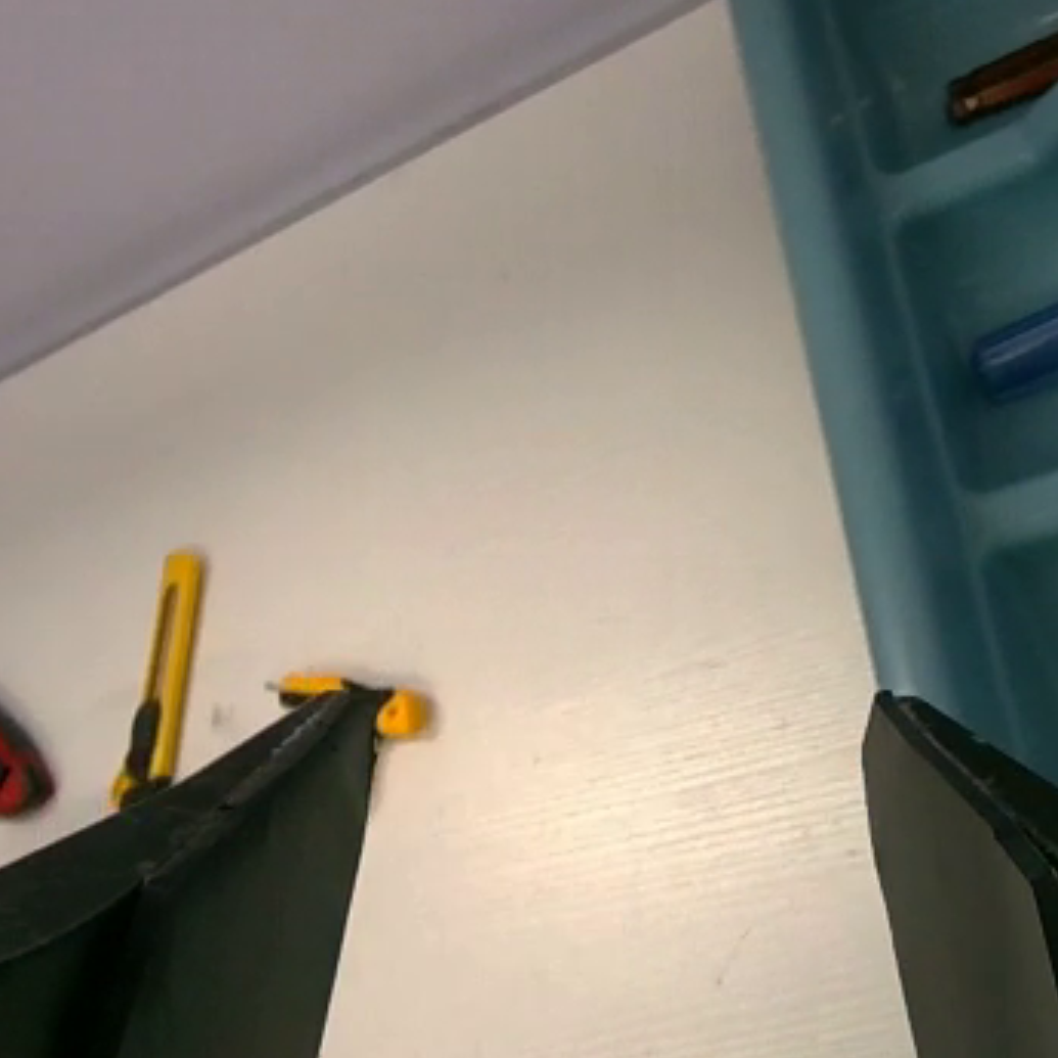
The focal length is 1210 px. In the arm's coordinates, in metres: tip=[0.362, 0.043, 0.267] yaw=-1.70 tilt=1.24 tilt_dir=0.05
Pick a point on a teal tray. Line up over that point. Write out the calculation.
Teal tray: pixel (808, 249)
Going straight down, the gripper lands at: (1038, 874)
Offset right in the picture ~ -0.029 m
Offset up in the picture ~ 0.179 m
Picture right, in the arm's axes = (cos(yaw), sin(yaw)) = (cos(-1.70), sin(-1.70)) = (-0.129, -0.992)
Picture up, in the arm's axes = (-sin(yaw), cos(yaw)) = (0.992, -0.129)
Move = offset right * picture right + offset up * picture up = -0.029 * (-0.129, -0.992) + 0.179 * (0.992, -0.129) = (0.181, 0.006) m
Goal = tip + move = (0.362, 0.043) + (0.181, 0.006) = (0.543, 0.049) m
Distance to move = sqrt(0.181**2 + 0.006**2) = 0.181 m
Already lined up (within 0.02 m)? 0.181 >= 0.02, so no
